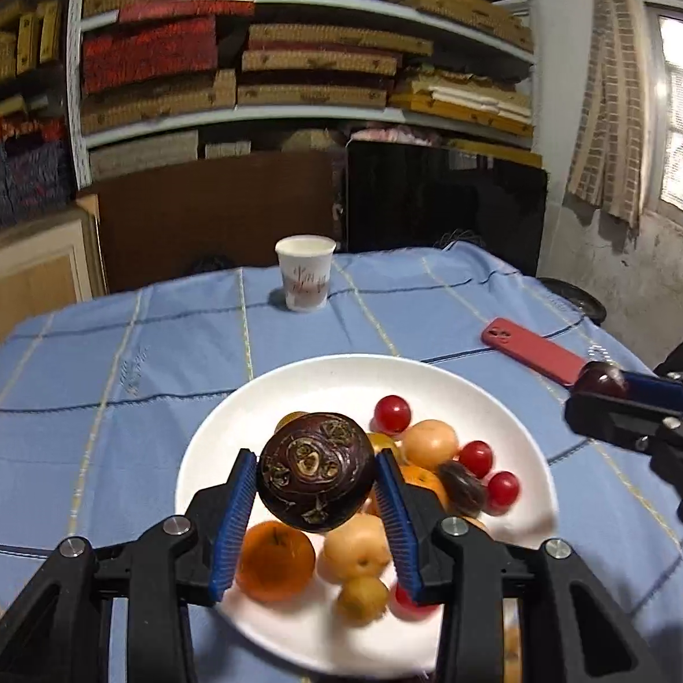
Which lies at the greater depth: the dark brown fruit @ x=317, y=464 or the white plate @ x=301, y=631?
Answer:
the white plate
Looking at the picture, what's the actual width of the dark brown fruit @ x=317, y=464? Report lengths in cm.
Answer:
4.1 cm
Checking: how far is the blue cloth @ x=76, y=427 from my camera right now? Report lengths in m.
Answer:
0.286 m
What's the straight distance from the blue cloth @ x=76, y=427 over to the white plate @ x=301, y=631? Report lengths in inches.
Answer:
10.7 in
